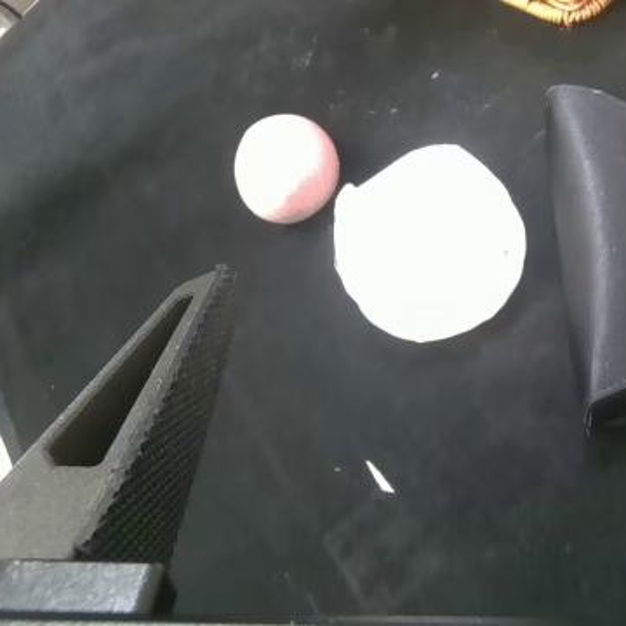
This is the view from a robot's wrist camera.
The bun: how wide?
Options: 46mm | 133mm | 66mm | 94mm
66mm
distance from camera to the bun?
Options: 345mm | 713mm | 1475mm
345mm
